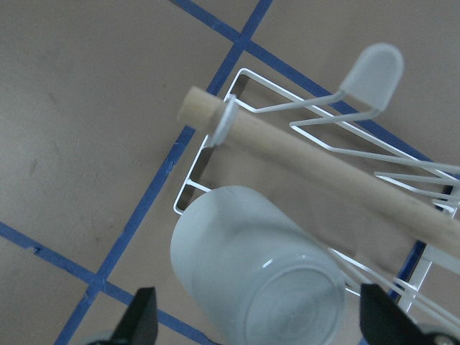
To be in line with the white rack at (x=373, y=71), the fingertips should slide 4.4 centimeters to the right.
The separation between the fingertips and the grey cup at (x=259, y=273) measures 3.4 centimeters.
